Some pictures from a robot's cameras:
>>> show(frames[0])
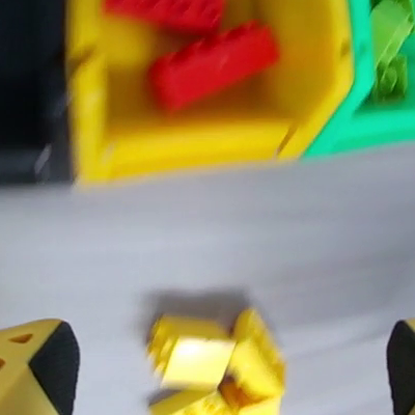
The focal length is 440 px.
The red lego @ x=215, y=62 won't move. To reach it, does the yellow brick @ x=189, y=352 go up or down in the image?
up
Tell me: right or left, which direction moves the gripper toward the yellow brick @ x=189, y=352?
left
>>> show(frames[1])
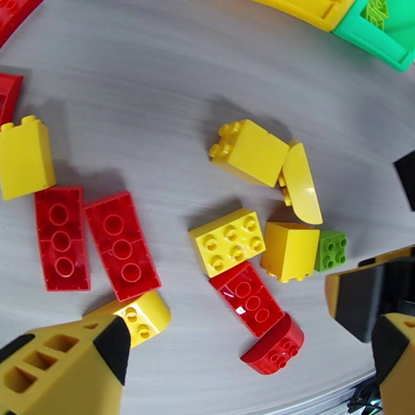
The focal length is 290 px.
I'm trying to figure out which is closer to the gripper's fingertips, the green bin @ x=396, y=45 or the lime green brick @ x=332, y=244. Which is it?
lime green brick
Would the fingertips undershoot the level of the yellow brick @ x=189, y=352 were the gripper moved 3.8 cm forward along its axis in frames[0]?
Yes
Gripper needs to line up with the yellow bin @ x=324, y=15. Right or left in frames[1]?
right
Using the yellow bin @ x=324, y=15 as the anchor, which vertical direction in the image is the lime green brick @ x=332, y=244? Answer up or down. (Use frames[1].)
down
